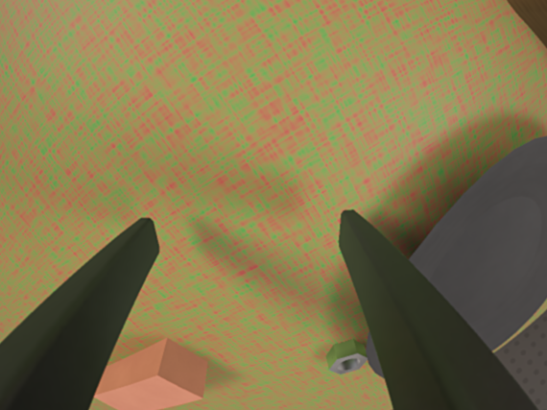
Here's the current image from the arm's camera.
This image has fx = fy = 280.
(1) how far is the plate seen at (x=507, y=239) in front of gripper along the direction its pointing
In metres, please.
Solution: The plate seen at (x=507, y=239): 0.02 m.
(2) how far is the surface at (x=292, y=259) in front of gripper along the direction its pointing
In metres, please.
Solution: The surface at (x=292, y=259): 0.02 m.
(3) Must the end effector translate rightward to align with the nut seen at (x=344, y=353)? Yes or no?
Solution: Yes
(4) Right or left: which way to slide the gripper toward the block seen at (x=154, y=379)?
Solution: left
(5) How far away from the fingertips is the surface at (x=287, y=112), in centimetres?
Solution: The fingertips are 5 cm from the surface at (x=287, y=112).
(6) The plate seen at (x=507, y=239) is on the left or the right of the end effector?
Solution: Going by the photo, right.
